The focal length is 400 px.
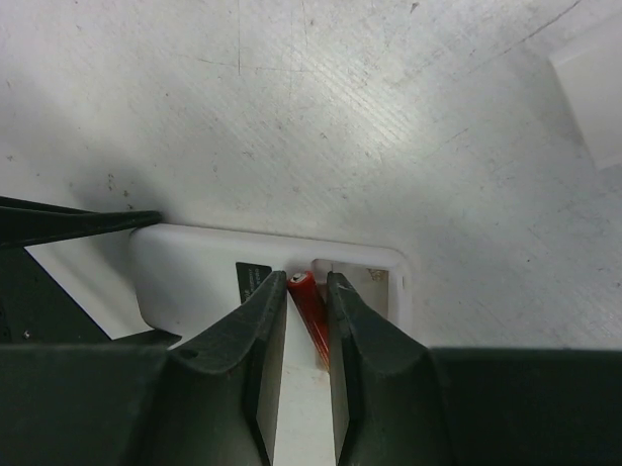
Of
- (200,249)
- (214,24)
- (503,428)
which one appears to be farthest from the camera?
(200,249)

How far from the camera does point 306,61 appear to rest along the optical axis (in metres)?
0.135

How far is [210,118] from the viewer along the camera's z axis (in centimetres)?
16.2

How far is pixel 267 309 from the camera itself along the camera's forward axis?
4.07 inches

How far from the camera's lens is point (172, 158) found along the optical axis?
181 mm

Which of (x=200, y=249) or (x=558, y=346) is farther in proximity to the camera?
(x=200, y=249)

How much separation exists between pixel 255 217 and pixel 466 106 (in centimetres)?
9.5

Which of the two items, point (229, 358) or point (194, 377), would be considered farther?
point (229, 358)

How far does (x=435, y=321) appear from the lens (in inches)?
6.05

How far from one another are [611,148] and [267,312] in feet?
0.287

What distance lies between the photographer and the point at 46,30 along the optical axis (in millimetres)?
184

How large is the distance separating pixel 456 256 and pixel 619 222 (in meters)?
0.047

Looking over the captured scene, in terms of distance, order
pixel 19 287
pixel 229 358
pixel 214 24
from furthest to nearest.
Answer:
pixel 19 287 > pixel 214 24 > pixel 229 358

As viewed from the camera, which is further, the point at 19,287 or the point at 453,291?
the point at 19,287

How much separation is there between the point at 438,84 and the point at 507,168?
0.108 ft

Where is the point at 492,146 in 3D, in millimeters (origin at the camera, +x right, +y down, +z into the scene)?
(55, -26, 120)

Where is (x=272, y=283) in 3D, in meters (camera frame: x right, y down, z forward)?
(-0.012, 0.016, 0.127)

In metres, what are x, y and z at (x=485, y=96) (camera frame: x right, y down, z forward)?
(0.051, -0.040, 0.115)

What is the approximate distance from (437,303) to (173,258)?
113 millimetres

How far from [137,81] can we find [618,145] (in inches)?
6.83

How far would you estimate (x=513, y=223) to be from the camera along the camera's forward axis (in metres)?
0.126

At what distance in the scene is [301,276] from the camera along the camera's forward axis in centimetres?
14.5

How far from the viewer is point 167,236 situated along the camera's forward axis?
7.01 inches
